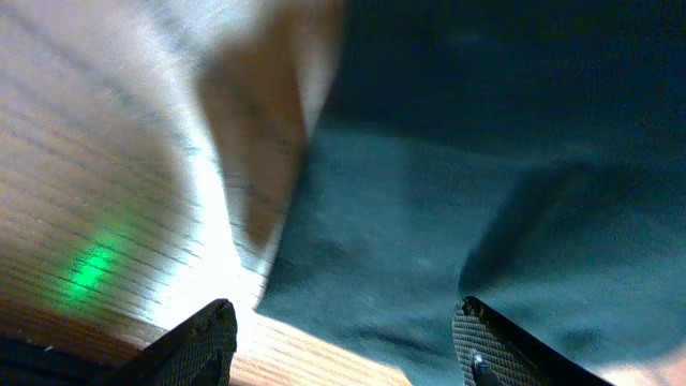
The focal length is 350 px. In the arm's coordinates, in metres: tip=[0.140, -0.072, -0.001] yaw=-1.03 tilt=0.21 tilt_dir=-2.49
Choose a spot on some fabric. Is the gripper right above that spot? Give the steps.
Fabric: pixel (491, 187)
Going straight down, the gripper lands at: (341, 279)
Offset right in the image ≈ 0.036 m
Offset up in the image ≈ 0.037 m
Image right, in the arm's axes = (cos(yaw), sin(yaw)) = (cos(-1.03), sin(-1.03)) = (0.515, -0.857)
Image up, in the arm's axes = (-sin(yaw), cos(yaw)) = (0.857, 0.515)
Move = offset right × image right + offset up × image up = 0.036 × (0.515, -0.857) + 0.037 × (0.857, 0.515) = (0.050, -0.012) m
Target = tip + move = (0.140, -0.072) + (0.050, -0.012) = (0.190, -0.084) m
Distance to move = √(0.050² + (-0.012)²) = 0.051 m
Lined up (within 0.02 m)? 0.051 ≥ 0.02, so no
